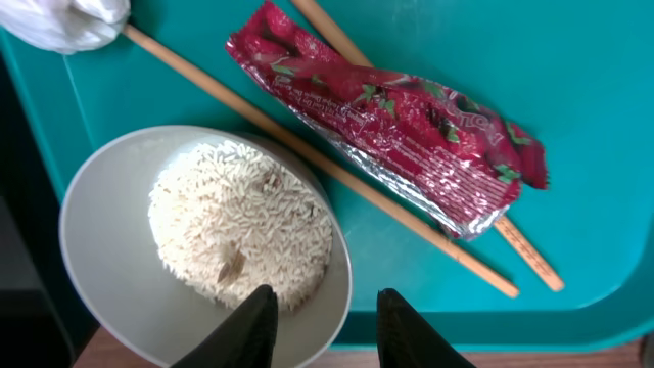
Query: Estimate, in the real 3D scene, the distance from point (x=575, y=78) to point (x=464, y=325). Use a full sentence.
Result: The distance of point (x=575, y=78) from point (x=464, y=325) is about 131 millimetres.
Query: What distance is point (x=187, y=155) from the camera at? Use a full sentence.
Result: Measured from the camera, point (x=187, y=155) is 158 millimetres away.
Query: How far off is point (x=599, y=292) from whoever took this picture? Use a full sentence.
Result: Seen from the camera, point (x=599, y=292) lies at a depth of 171 millimetres.
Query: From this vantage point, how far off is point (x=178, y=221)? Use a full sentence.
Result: The image puts point (x=178, y=221) at a depth of 166 millimetres.
